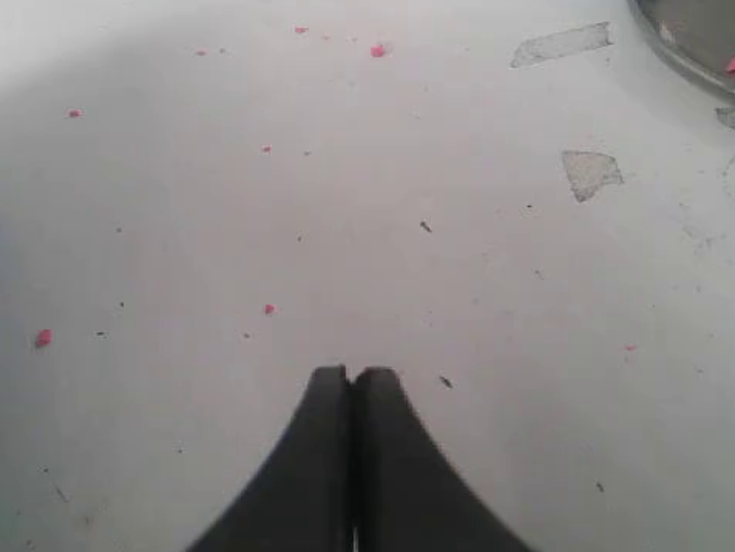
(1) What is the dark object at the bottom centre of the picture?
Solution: It is the gripper, with its two dark fingers close together.
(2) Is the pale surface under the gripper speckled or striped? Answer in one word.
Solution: Speckled
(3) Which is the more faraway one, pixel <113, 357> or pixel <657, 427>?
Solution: Pixel <113, 357>.
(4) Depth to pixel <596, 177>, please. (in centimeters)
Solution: 32.1 centimetres.
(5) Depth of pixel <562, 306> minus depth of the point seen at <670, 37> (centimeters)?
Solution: -8.2 centimetres.
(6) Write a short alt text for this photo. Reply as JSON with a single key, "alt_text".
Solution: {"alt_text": "Dark gripper fingers over a pale surface scattered with small pink and dark specks, with a round metallic object in the corner."}
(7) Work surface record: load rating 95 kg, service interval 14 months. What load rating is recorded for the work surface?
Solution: 95 kg
